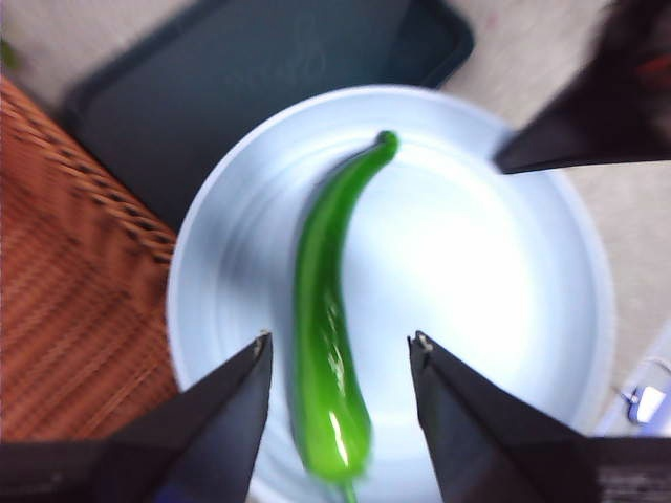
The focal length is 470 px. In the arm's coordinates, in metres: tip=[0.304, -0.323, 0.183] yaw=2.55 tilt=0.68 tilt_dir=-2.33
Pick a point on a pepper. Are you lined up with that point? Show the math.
Pepper: pixel (330, 335)
Spot straight below the gripper: (320, 369)
Offset right in the image ≈ 0.004 m
Offset up in the image ≈ 0.015 m
Image right, in the arm's axes = (cos(yaw), sin(yaw)) = (cos(2.55), sin(2.55)) = (-0.830, 0.558)
Image up, in the arm's axes = (-sin(yaw), cos(yaw)) = (-0.558, -0.830)
Move = offset right * image right + offset up * image up = 0.004 * (-0.830, 0.558) + 0.015 * (-0.558, -0.830) = (-0.012, -0.010) m
Target = tip + move = (0.304, -0.323) + (-0.012, -0.010) = (0.292, -0.333) m
Length of the move = sqrt((-0.012)^2 + (-0.010)^2) = 0.016 m
Lined up (within 0.02 m)? 0.016 < 0.02, so yes
